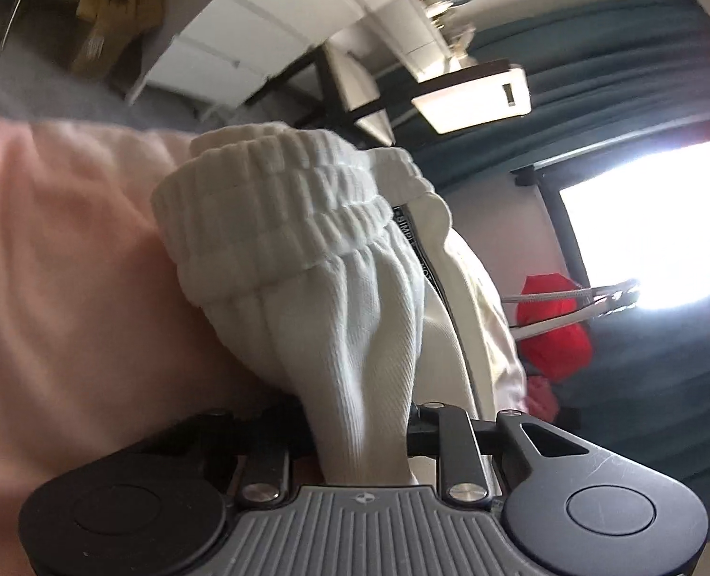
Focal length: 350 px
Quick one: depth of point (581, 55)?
approximately 1.193 meters
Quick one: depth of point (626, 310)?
approximately 1.199 meters
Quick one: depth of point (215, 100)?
approximately 0.934 meters
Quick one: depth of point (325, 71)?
approximately 1.065 meters
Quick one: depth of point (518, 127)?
approximately 1.386 meters
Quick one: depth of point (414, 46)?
approximately 0.969 meters
